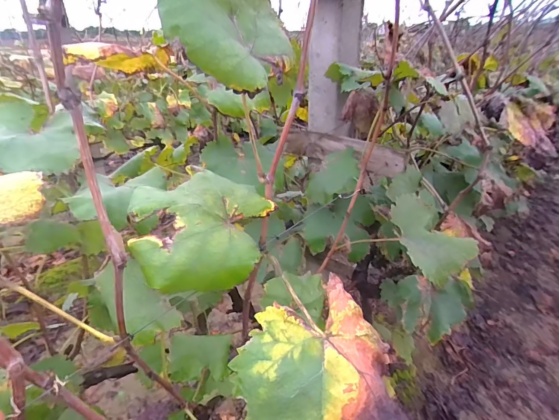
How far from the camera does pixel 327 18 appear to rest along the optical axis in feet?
2.479

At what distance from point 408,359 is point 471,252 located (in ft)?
2.053

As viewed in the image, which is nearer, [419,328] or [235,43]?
[235,43]

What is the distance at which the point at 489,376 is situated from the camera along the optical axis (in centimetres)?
135.4

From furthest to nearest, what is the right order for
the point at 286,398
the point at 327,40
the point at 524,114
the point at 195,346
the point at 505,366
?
the point at 505,366 > the point at 327,40 > the point at 524,114 > the point at 195,346 > the point at 286,398

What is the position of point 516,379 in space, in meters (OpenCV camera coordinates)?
(0.910, 0.651, 1.285)

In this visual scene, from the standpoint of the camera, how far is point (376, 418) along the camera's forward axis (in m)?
0.324

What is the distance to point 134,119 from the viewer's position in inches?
76.72

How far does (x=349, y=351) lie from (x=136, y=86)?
2.012 meters

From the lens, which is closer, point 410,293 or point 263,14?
point 263,14

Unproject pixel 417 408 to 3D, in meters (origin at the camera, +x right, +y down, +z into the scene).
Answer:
(0.556, 0.800, 1.348)

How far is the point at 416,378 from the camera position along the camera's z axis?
1.429 m

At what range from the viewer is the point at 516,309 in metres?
1.474

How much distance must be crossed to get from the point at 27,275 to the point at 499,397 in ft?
5.160

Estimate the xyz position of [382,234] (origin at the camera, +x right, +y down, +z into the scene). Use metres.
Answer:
(0.286, 0.068, 0.924)

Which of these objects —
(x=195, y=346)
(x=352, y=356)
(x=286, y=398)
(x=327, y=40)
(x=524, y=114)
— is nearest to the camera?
(x=286, y=398)

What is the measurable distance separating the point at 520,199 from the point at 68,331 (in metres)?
1.769

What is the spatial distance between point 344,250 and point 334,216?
8.3cm

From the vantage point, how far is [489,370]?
136.8 cm

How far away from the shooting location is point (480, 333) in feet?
4.871

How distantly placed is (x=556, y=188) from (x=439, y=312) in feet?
3.517

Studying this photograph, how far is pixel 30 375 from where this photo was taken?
0.996ft

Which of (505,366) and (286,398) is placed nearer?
(286,398)
